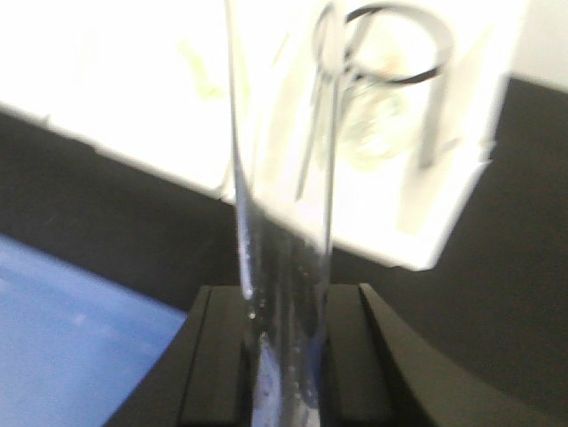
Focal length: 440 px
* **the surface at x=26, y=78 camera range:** 35.2 cm
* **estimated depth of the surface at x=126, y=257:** 36.3 cm
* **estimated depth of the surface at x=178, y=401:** 7.1 cm
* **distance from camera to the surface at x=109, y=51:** 39.7 cm
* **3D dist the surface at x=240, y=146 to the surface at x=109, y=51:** 14.3 cm
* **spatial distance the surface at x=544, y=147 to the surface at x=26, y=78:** 48.2 cm
